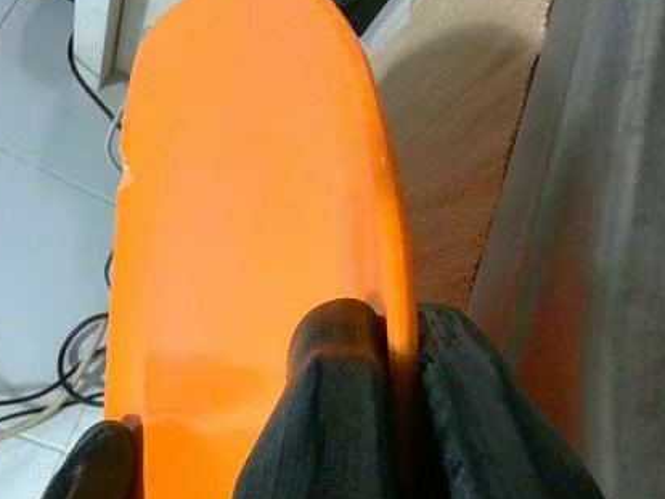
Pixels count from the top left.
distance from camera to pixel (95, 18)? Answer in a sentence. Pixel (95, 18) sits about 691 millimetres away.
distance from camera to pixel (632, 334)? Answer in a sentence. Pixel (632, 334) sits about 114 millimetres away.
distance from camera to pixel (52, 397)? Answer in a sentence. Pixel (52, 397) sits about 706 millimetres away.
